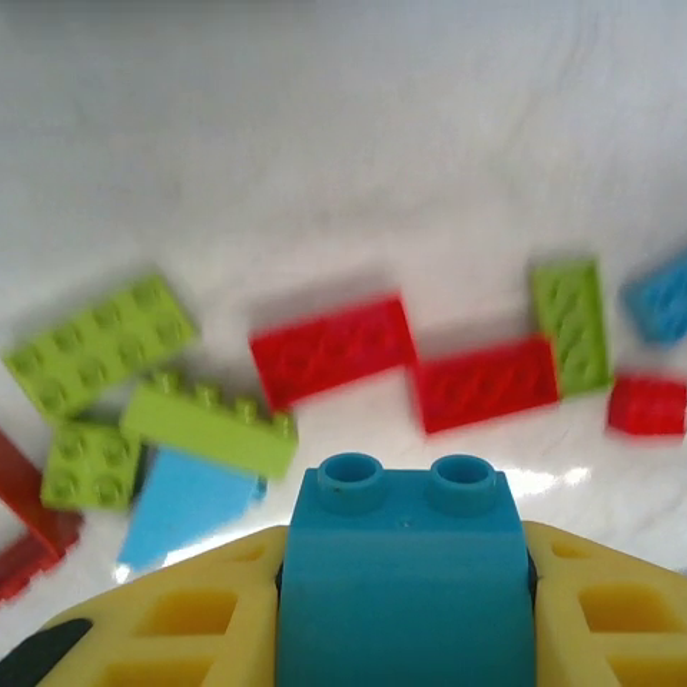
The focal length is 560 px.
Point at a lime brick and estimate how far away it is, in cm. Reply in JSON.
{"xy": [129, 332], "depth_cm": 21.2}
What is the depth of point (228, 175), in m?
0.234
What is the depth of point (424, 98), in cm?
24.9
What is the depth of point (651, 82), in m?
0.271
